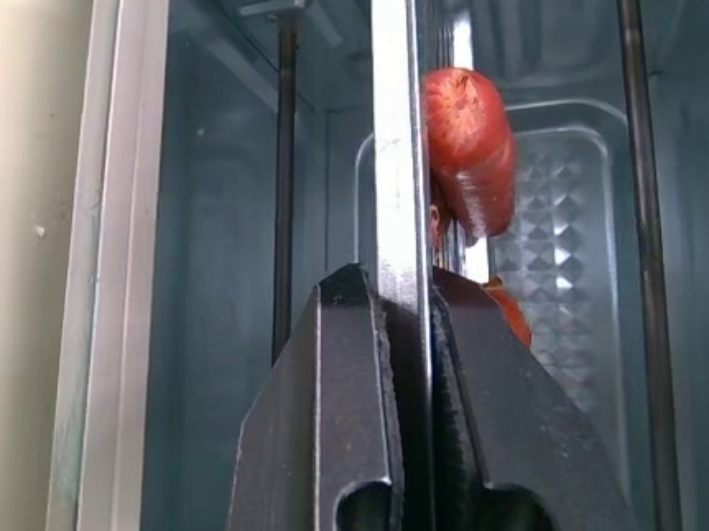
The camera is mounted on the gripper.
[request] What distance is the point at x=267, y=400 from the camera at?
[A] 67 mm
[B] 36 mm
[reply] A
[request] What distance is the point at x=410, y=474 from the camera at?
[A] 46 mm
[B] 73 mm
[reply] B
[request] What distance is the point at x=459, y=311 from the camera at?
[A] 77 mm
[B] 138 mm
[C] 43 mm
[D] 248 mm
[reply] A
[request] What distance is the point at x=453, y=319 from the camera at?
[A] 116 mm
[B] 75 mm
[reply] B
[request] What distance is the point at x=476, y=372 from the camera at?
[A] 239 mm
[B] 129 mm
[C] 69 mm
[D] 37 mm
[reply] C
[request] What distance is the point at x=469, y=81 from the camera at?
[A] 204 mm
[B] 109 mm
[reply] B
